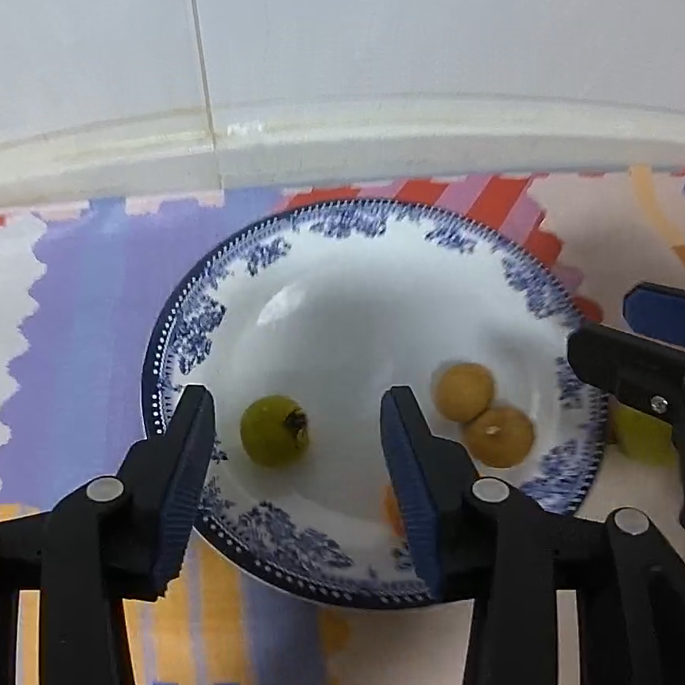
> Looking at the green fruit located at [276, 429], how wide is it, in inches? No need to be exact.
That'd be about 1 in.
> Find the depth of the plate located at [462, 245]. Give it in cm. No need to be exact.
Around 27 cm.
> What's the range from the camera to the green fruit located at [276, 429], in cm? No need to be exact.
18 cm, roughly.
